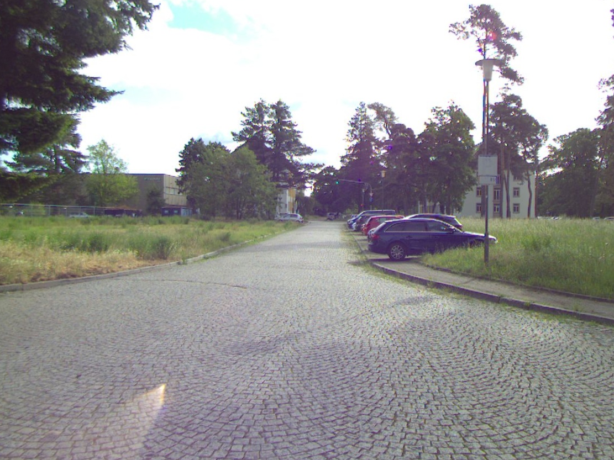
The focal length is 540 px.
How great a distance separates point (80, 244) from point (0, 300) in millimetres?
8308

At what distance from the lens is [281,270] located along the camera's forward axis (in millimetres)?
14349

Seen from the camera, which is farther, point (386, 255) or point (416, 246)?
point (386, 255)

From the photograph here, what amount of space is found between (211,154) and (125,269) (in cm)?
6174

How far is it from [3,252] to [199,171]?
62678 mm

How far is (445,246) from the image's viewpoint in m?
16.8

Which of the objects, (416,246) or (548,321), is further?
(416,246)

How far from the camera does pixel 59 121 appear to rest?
12.1m

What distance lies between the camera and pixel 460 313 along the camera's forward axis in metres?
8.45

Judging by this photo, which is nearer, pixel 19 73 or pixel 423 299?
pixel 423 299

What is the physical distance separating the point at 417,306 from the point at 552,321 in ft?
6.73

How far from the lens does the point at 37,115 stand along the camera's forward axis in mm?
12245

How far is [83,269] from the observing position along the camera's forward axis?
1366 cm

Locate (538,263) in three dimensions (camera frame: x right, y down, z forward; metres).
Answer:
(5.22, 0.72, 12.10)

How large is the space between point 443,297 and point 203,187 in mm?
67780

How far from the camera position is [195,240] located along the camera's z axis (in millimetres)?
22685

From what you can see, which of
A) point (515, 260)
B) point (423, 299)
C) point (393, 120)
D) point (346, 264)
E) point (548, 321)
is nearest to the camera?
point (548, 321)

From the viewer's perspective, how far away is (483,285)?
1145 centimetres

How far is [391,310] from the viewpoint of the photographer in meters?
8.86

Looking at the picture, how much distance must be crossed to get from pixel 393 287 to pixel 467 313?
299cm

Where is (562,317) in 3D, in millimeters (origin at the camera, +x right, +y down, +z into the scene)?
(4047, 1333, 8530)

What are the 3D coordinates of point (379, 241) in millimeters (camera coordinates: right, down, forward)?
(2588, 368, 19073)

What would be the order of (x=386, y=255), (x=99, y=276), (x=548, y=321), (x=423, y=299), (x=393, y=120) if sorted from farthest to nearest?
(x=393, y=120)
(x=386, y=255)
(x=99, y=276)
(x=423, y=299)
(x=548, y=321)
